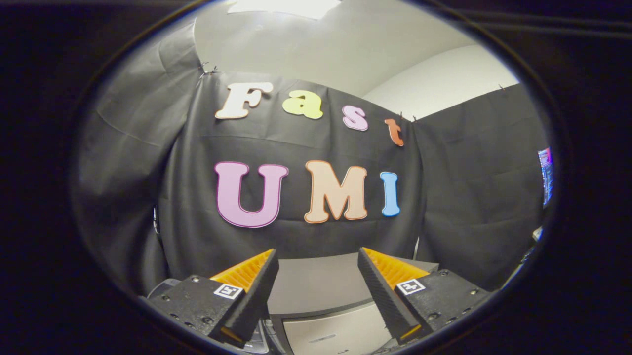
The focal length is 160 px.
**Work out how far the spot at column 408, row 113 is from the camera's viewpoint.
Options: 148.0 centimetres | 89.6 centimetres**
148.0 centimetres

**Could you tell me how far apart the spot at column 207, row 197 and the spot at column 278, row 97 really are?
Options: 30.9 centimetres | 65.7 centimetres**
65.7 centimetres

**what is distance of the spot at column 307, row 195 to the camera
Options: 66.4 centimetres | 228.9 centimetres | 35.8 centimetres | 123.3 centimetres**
66.4 centimetres

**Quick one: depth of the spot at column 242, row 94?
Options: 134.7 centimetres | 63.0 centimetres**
63.0 centimetres

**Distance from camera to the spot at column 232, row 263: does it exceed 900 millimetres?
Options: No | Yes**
No

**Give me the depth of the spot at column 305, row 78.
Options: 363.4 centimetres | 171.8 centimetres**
171.8 centimetres

